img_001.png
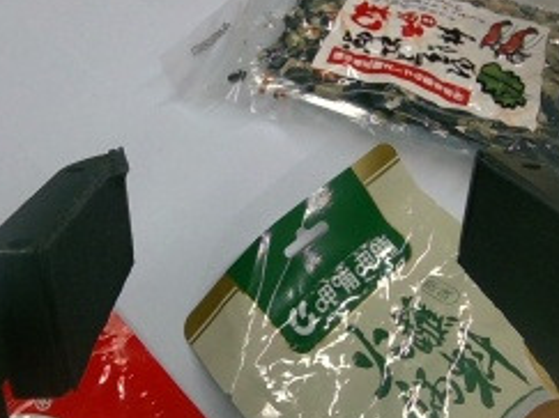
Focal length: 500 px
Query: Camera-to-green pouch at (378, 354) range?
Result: Looks like 19.7cm.
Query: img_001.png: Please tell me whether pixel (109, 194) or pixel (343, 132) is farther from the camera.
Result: The more distant is pixel (343, 132).
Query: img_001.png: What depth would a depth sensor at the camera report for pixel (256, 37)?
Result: Looks like 28.3cm.
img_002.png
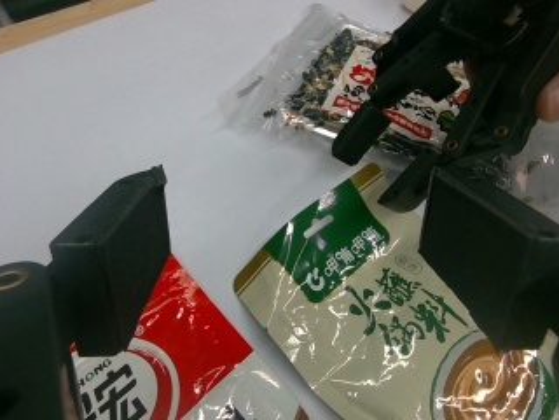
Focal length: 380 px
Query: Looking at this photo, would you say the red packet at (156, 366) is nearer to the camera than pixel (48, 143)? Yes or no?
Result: Yes.
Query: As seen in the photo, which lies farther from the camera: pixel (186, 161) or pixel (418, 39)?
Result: The more distant is pixel (186, 161).
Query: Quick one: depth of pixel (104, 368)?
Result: Around 18.4cm.
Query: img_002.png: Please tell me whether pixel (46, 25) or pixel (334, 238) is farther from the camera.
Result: Pixel (46, 25) is the more distant one.
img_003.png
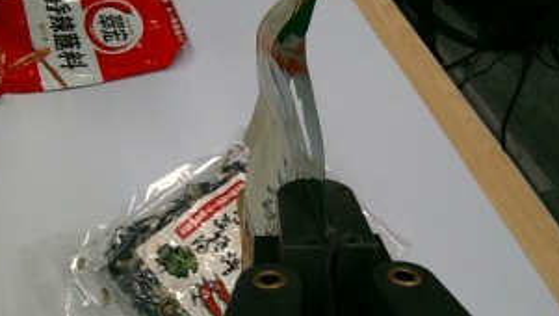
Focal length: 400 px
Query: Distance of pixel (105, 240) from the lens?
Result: Somewhere near 33.2cm.
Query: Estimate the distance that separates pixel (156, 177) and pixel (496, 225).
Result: Straight line: 33.7cm.
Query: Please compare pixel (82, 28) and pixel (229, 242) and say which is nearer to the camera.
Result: Pixel (229, 242) is nearer.
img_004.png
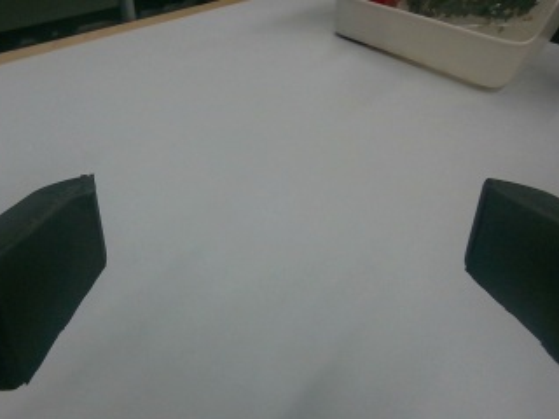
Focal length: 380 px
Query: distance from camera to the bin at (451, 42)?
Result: Estimated at 39.5cm.
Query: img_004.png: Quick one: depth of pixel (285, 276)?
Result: 20.8cm from the camera.
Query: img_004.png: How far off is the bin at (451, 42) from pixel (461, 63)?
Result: Around 2.4cm, point to point.
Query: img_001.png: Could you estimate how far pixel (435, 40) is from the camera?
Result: About 28.6cm.
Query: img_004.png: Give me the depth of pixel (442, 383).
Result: I'd estimate 17.6cm.
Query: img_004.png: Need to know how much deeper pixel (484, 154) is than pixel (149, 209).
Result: Pixel (484, 154) is 8.4cm farther back.
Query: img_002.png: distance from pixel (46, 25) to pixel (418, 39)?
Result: 35.0cm or so.
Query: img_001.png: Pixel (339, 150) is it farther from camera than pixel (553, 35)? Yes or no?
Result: No.
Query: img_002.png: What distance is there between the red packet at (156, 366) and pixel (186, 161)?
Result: Close to 14.0cm.
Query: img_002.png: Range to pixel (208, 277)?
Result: That's 22.2cm.
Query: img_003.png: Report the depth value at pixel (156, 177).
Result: Pixel (156, 177) sits about 38.0cm away.
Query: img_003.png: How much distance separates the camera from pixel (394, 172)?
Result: It's about 41.9cm away.
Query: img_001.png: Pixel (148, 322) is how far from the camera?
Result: 19.9cm, roughly.
